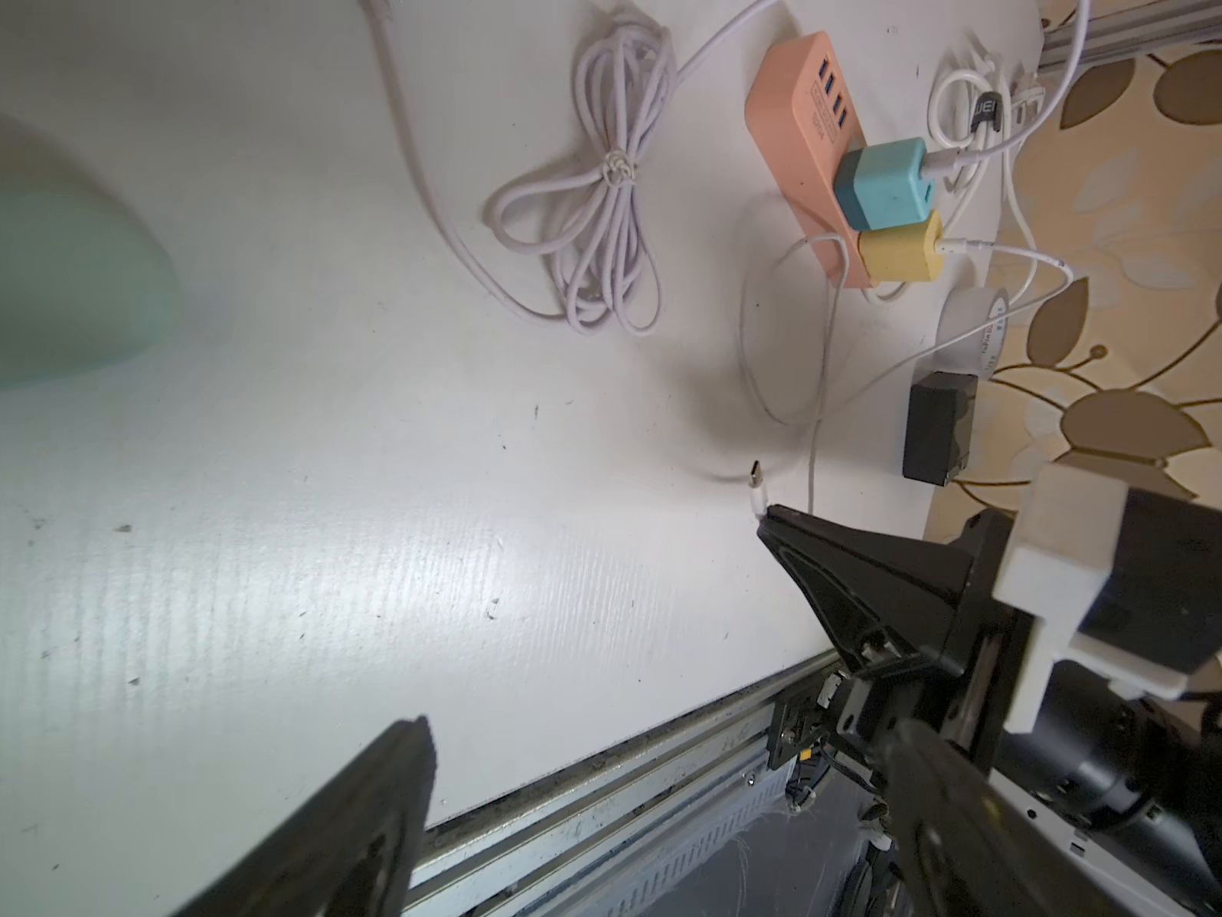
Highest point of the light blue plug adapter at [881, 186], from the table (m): 0.076
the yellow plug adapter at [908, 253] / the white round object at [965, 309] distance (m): 0.286
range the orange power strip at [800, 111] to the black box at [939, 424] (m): 0.369
